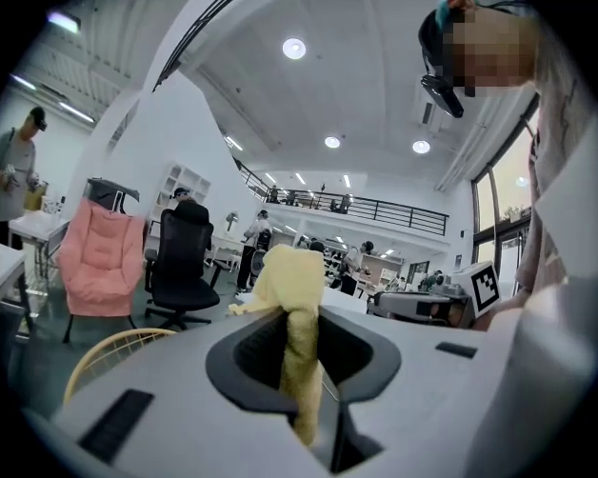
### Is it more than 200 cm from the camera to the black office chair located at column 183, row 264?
No

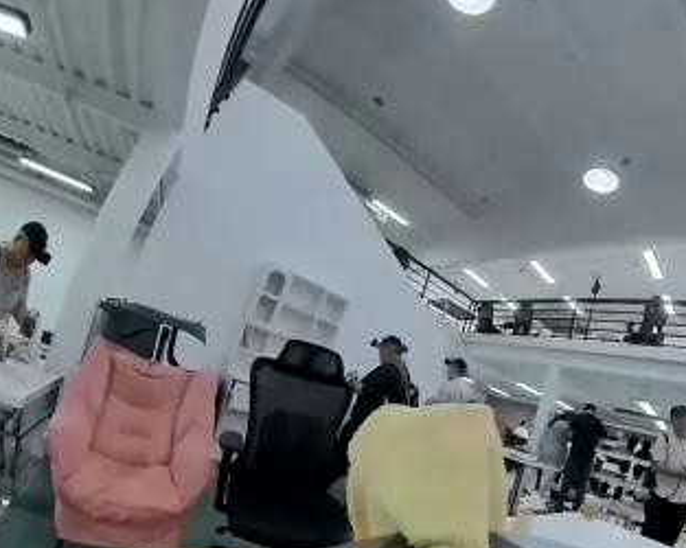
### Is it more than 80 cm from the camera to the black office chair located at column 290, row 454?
Yes

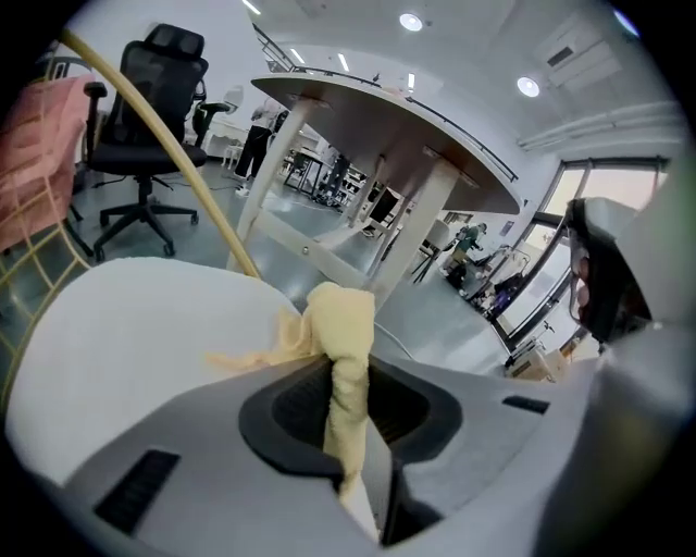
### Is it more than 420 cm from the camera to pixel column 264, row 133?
No

